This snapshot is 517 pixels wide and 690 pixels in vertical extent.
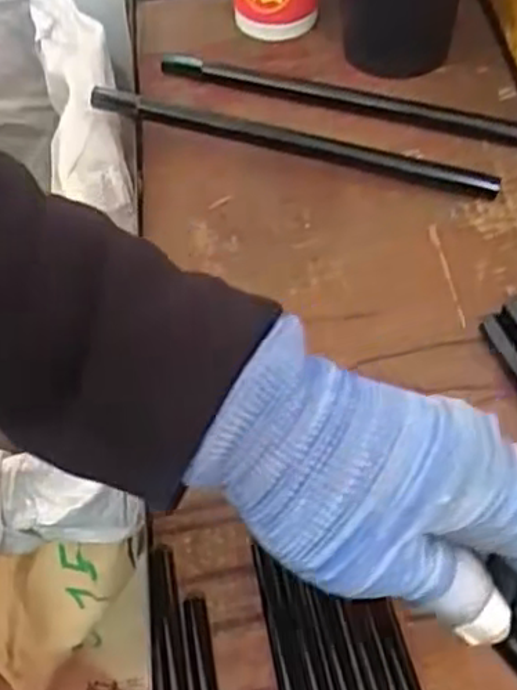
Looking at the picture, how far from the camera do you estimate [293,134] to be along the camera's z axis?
493 mm

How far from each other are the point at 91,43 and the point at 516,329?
31.3 centimetres

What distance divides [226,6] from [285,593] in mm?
431

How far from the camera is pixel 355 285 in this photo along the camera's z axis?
435 mm

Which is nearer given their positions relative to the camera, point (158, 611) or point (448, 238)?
point (158, 611)

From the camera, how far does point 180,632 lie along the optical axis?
31.5 centimetres

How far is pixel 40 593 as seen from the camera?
531 mm

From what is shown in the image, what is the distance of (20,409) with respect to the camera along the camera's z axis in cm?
27.4

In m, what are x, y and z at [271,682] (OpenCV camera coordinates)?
(0.005, 0.126, 0.303)

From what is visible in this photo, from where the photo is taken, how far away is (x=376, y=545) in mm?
230

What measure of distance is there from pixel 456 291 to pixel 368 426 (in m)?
0.211

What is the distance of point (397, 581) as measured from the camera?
0.240 m

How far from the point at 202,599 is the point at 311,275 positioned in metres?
0.184

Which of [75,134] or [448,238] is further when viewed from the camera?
[75,134]

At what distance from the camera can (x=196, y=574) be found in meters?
0.331

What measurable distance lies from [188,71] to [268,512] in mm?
369

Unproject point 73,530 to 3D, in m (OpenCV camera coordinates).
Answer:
(-0.105, 0.105, 0.461)

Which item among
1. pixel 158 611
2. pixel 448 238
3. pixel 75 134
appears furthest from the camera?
pixel 75 134

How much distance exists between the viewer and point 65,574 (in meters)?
0.525

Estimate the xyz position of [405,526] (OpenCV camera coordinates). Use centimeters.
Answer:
(4.0, 5.0, 22.8)

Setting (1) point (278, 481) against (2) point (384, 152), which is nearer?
(1) point (278, 481)

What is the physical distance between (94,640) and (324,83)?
0.415m

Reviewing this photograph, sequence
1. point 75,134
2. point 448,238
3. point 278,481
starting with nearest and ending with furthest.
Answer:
point 278,481
point 448,238
point 75,134
